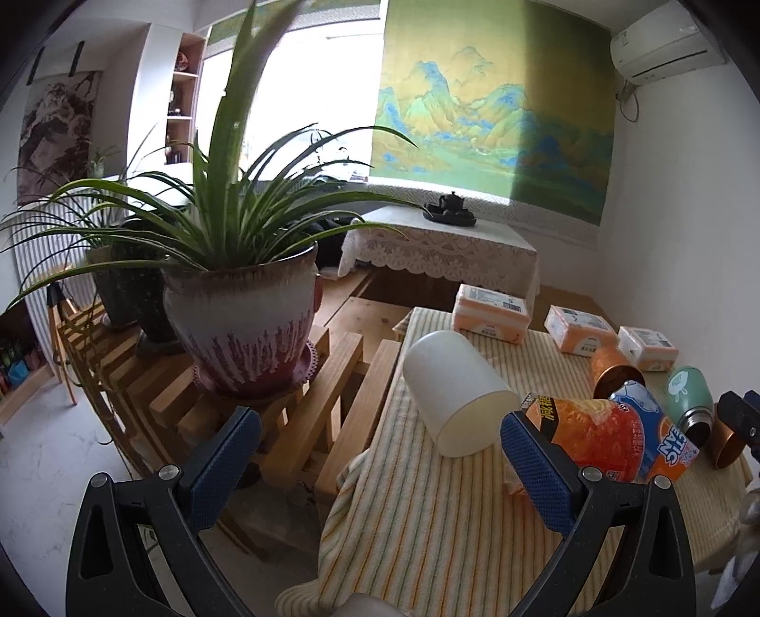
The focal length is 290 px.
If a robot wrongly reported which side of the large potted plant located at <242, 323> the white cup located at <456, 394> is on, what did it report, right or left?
left
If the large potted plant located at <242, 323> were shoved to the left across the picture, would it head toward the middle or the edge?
the edge
